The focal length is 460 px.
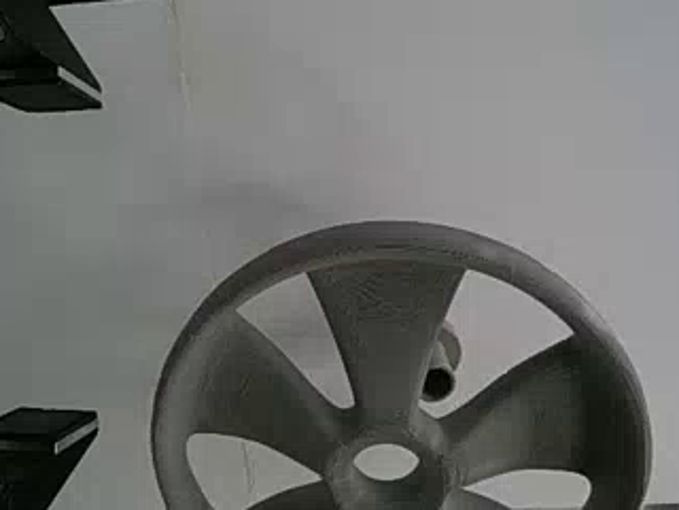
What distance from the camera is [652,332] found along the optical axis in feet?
1.644

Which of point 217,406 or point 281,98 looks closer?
point 217,406

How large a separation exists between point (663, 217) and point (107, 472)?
0.680 m

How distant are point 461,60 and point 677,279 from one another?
1.032ft

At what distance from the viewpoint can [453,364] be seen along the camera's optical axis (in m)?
0.417

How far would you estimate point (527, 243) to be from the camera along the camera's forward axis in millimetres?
459

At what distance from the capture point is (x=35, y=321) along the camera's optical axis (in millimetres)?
470

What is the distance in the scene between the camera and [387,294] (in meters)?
0.252

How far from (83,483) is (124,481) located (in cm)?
5.3

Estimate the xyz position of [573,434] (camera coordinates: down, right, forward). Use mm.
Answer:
(109, 142, 286)

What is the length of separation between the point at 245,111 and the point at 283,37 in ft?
0.228

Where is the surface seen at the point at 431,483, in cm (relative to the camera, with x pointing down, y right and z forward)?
(13.8, 5.5, 27.9)

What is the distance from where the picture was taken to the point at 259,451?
545 mm

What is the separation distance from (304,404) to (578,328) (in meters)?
0.158

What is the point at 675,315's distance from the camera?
0.494 metres

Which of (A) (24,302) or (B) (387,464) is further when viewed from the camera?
(B) (387,464)

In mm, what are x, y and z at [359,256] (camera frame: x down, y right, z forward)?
(1, 10, 230)

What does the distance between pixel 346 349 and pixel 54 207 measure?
34.0 centimetres

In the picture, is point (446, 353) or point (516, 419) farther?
point (446, 353)

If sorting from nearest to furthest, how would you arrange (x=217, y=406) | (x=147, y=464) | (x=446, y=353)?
(x=217, y=406)
(x=446, y=353)
(x=147, y=464)

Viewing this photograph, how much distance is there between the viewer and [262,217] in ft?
1.439

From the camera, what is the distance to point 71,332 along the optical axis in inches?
18.77

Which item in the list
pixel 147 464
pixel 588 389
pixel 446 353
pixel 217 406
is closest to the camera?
pixel 588 389
